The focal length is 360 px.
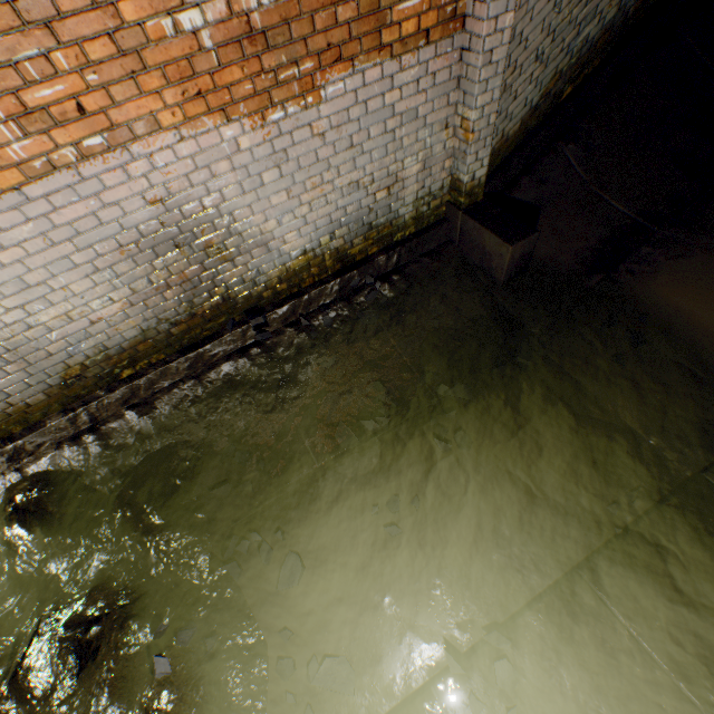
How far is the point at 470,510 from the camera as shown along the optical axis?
9.55 ft

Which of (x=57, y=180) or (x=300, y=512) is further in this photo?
(x=300, y=512)

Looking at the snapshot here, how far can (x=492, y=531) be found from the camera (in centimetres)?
280

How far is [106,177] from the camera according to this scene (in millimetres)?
2184

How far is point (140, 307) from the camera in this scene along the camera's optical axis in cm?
288

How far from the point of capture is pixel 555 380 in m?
3.44

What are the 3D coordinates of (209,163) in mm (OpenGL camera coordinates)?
(-998, 1307, -2410)

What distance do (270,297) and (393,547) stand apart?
247 centimetres

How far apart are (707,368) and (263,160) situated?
3.90m

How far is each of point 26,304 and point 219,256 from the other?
132 cm

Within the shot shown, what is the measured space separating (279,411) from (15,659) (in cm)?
244

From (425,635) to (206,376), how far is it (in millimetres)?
2792

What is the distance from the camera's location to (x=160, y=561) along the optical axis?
2693 mm

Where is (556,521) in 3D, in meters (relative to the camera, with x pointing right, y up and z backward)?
(1.55, -1.28, -2.78)

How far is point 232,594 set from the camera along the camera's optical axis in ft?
8.98

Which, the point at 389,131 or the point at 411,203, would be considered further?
the point at 411,203

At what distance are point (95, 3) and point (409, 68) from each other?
6.38 ft

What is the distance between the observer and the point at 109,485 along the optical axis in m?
3.21

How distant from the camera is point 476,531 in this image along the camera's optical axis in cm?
282

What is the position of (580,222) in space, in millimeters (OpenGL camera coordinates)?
(2291, 1377, -3656)

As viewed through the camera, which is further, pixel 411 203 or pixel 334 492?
pixel 411 203

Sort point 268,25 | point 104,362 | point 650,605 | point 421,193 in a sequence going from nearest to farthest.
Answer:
point 268,25 < point 650,605 < point 104,362 < point 421,193

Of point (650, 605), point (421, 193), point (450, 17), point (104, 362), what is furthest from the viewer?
point (421, 193)
